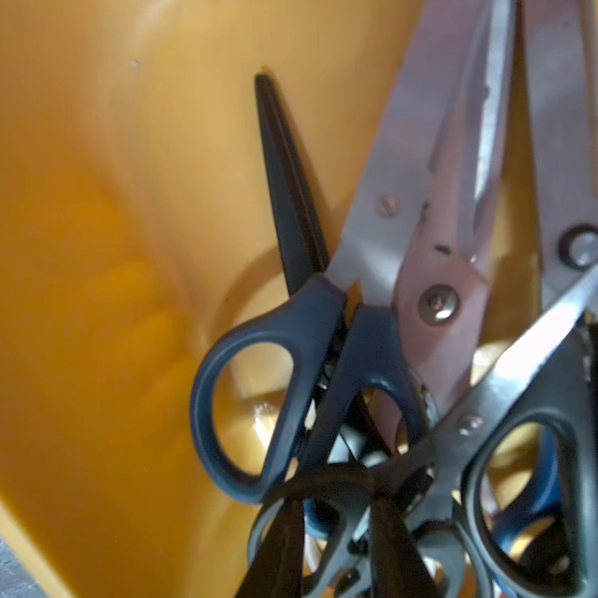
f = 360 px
Query: Should a hand pushing the black-handled steel scissors at 565,391 toward the gripper rest on its right side, camera's view?
Result: Yes.
Query: If someone blew on the shallow yellow plastic storage box at 34,291 from the side facing the middle of the photo, which way would it drift in the image, left or right?
Result: Left.
